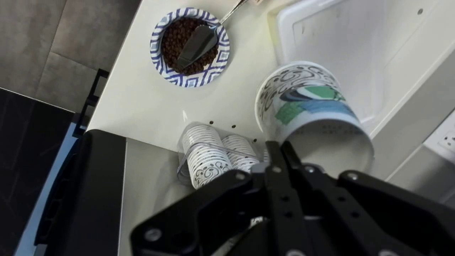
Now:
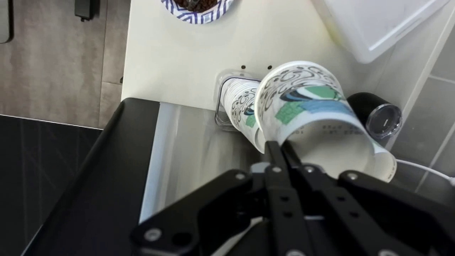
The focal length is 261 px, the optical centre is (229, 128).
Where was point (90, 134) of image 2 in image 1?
[23, 104]
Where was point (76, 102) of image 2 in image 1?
[13, 66]
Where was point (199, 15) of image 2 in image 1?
[184, 79]
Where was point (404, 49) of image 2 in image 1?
hidden
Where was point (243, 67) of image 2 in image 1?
[211, 122]
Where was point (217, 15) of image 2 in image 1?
[201, 83]
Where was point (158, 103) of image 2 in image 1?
[124, 138]
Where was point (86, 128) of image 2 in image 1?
[20, 96]
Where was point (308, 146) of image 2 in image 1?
moved
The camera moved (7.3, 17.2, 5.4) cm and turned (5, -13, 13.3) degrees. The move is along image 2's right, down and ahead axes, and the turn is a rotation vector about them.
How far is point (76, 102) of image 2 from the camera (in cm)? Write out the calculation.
In image 1: (13, 66)
Lens distortion: small
Corrected for the turn = (13, 66) rotated by (-5, 13, -13.3) degrees = (95, 134)
Shift in y = 134 − 102 = 32 px
Pixels from centre = 134 − 128 = 6 px
Depth = (focal length × move down − pixels from centre × move ahead) / shift = (261 × 17.2 − 6 × 5.4) / 32 = (4489.2 − 32.4) / 32 = 4456.8 / 32 = 139.3 cm
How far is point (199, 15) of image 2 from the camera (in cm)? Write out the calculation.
In image 1: (184, 79)
Lens distortion: small
Corrected for the turn = (184, 79) rotated by (-5, 13, -13.3) degrees = (236, 107)
Shift in y = 107 − 15 = 92 px
Pixels from centre = 107 − 128 = -21 px
Depth = (focal length × move down − pixels from centre × move ahead) / shift = (261 × 17.2 − (-21) × 5.4) / 92 = (4489.2 − (-113.4)) / 92 = 4602.6 / 92 = 50.0 cm
